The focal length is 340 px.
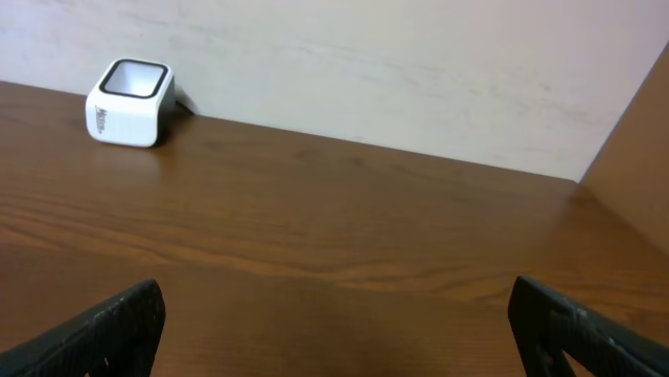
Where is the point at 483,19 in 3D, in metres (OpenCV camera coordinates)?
(0.212, -0.234, 0.470)

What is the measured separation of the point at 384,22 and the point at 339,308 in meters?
0.39

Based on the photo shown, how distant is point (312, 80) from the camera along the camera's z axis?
51.4 centimetres

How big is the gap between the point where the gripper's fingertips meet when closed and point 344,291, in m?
0.21

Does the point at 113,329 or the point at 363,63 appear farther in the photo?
the point at 363,63

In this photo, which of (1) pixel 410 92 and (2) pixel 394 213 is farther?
(1) pixel 410 92

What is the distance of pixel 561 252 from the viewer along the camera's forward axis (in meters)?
0.40

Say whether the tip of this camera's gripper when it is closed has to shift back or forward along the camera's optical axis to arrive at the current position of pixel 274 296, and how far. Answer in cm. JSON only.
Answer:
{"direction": "forward", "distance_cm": 18.5}

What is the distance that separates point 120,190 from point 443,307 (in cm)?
34.6

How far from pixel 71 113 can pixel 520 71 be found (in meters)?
0.66

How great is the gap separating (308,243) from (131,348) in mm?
267

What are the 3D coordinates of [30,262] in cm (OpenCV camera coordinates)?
(-24.0, 6.0, 26.8)

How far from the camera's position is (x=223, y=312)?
0.853 ft

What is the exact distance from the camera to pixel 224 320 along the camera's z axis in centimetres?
25.4

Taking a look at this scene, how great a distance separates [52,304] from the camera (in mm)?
241

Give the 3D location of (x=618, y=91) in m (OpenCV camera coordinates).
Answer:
(0.442, -0.147, 0.518)

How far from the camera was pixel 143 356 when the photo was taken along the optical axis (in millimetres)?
80

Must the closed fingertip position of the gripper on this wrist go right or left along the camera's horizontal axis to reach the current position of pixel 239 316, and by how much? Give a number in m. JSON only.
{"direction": "left", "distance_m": 0.070}

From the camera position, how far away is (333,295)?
0.29 m

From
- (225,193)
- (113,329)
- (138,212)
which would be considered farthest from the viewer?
(225,193)

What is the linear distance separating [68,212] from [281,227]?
0.20m

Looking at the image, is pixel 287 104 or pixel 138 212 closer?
pixel 138 212

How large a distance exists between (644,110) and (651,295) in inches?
11.67

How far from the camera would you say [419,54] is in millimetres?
493

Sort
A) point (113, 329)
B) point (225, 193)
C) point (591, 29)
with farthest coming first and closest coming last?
point (591, 29), point (225, 193), point (113, 329)

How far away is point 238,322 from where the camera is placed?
0.26 m

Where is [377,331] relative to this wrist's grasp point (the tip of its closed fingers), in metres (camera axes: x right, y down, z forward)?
(0.037, 0.079, 0.173)
